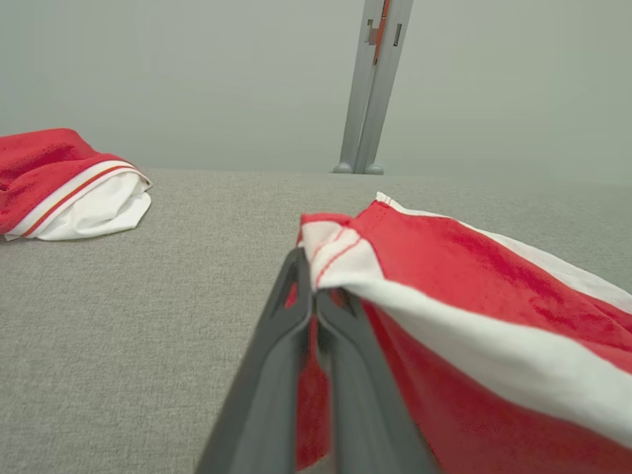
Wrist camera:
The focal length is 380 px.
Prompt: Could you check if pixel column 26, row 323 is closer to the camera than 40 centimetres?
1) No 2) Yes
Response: 2)

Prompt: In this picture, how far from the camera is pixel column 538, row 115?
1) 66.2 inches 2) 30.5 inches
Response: 2)

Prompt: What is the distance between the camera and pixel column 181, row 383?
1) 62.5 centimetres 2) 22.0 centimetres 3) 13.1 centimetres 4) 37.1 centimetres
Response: 2)

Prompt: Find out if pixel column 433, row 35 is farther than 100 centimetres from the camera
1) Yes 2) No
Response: 2)

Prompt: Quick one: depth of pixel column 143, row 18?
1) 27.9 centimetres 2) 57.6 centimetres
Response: 2)

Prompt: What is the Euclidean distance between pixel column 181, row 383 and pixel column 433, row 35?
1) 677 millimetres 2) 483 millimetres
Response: 1)

